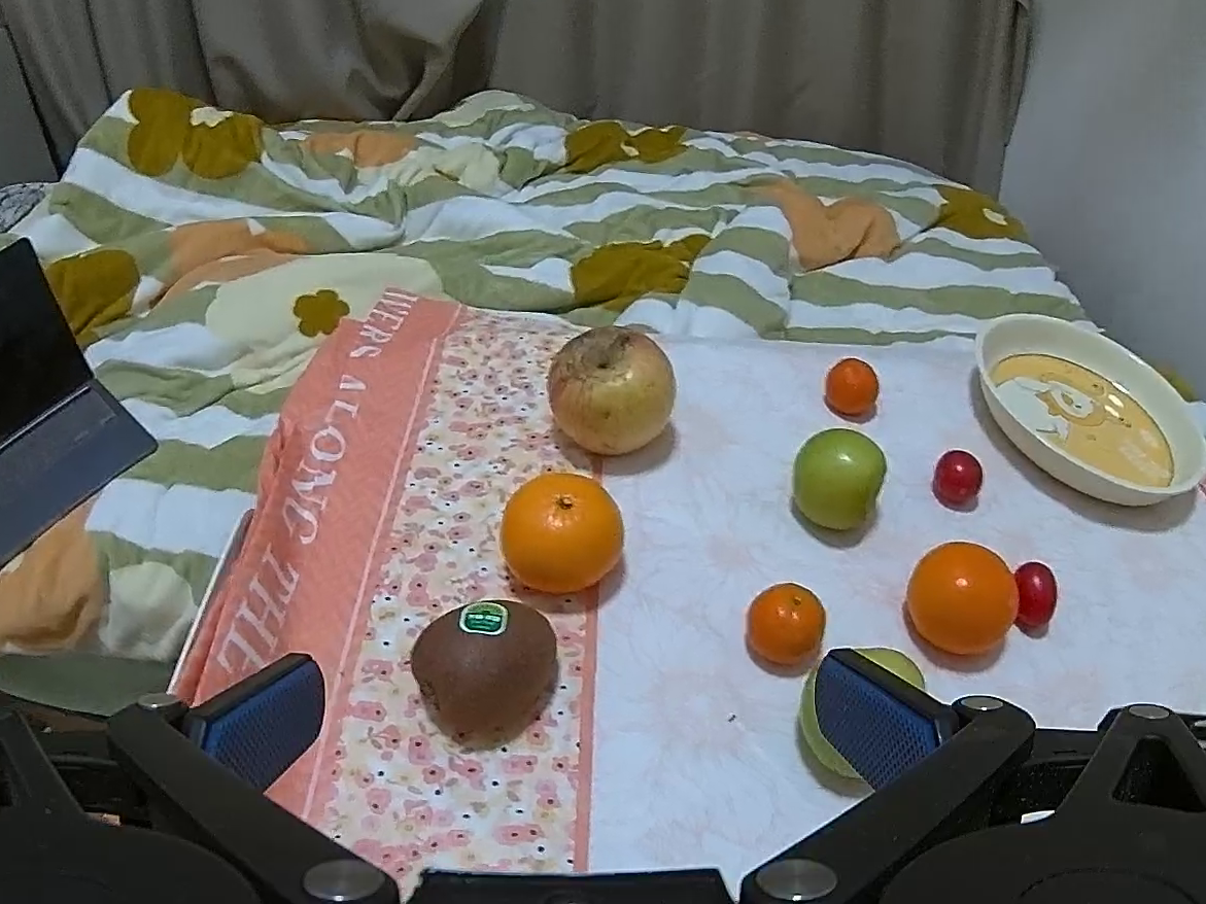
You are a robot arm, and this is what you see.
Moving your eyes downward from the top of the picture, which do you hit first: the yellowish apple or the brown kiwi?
The yellowish apple
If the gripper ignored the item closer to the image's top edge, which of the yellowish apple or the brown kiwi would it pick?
The brown kiwi
